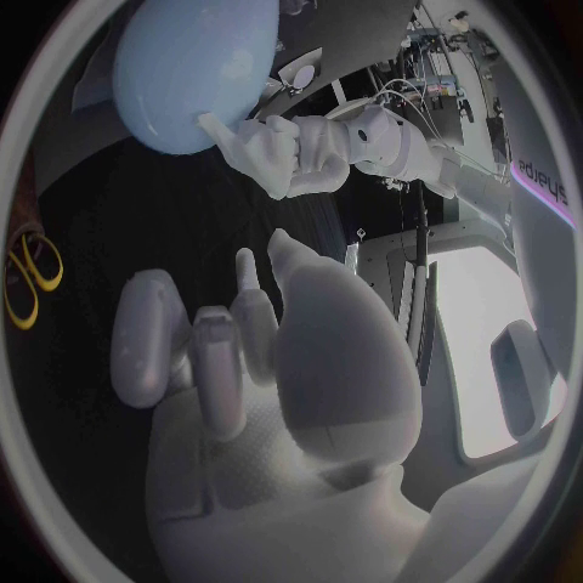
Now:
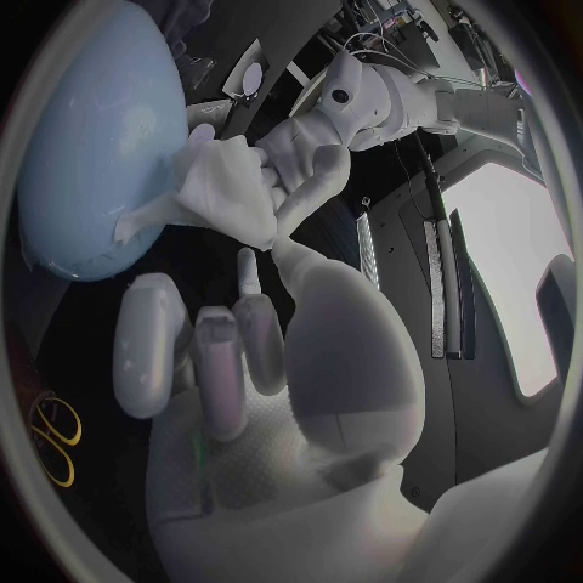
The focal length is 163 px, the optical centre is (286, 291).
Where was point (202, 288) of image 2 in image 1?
[195, 234]
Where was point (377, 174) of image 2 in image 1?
[378, 213]
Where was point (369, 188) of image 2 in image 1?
[367, 225]
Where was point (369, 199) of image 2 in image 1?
[364, 232]
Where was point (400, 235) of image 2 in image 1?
[383, 275]
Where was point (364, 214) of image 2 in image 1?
[356, 244]
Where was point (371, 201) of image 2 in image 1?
[365, 234]
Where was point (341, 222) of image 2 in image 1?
[334, 243]
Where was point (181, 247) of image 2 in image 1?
[188, 188]
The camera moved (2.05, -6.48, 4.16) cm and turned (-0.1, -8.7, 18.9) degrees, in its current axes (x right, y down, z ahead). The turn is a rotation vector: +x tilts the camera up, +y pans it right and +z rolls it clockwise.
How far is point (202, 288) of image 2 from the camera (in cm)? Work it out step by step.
Same point in image 1: (195, 234)
Lens distortion: too large to triangulate
Estimated depth: about 63.9 cm
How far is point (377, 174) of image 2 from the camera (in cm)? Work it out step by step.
Same point in image 1: (378, 213)
Lens distortion: too large to triangulate
Estimated depth: about 210.9 cm
